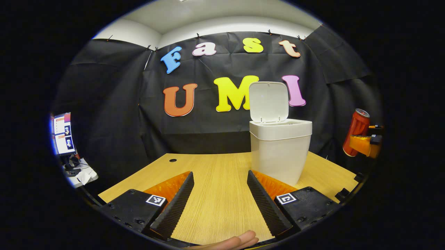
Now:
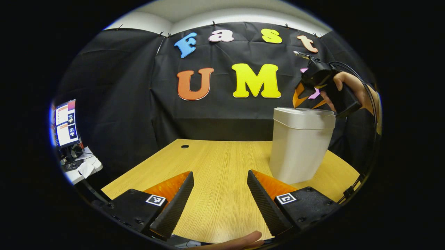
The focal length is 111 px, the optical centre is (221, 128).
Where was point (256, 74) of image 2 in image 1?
[237, 87]
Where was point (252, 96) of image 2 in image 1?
[234, 109]
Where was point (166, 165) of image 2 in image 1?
[154, 178]
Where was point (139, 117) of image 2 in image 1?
[130, 133]
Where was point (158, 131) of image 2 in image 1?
[148, 147]
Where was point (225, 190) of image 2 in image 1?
[206, 199]
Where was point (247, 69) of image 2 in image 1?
[229, 83]
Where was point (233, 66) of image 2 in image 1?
[215, 81]
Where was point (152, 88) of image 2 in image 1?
[141, 104]
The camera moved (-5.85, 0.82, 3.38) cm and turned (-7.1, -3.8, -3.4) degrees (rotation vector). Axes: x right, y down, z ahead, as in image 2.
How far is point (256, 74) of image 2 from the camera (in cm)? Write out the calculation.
Match in image 1: (237, 87)
Lens distortion: too large to triangulate
Depth: about 68.8 cm
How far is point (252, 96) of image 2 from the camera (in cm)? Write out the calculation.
Match in image 1: (234, 109)
Lens distortion: too large to triangulate
Depth: about 71.7 cm
